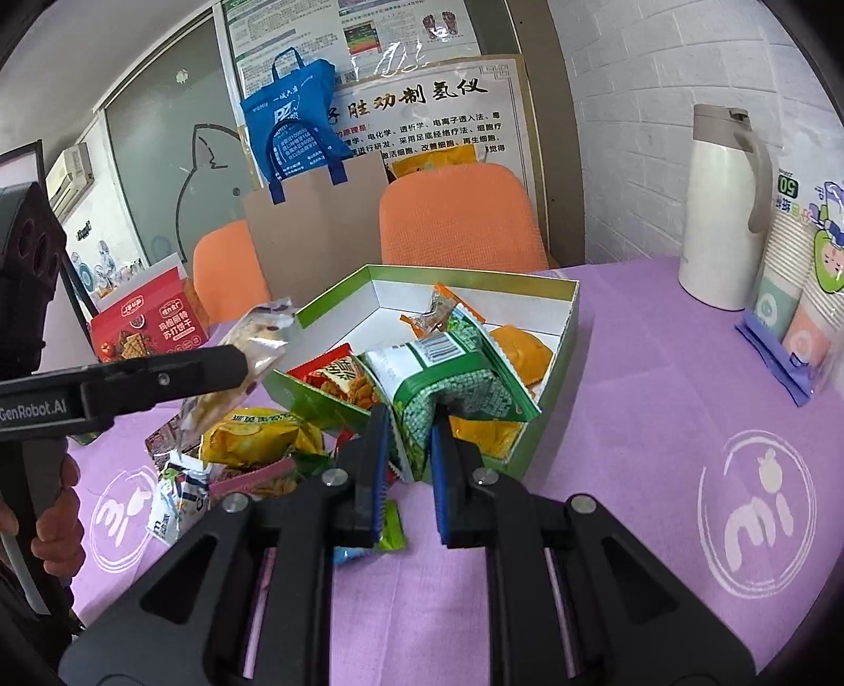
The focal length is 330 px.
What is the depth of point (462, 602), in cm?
14.0
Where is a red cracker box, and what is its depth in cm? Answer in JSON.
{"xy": [156, 320], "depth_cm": 45.3}
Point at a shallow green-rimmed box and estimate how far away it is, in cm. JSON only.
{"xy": [358, 313], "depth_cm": 43.5}
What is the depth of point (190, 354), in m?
0.11
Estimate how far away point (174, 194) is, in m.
1.05
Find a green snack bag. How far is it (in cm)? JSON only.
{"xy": [458, 368], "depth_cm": 11.2}
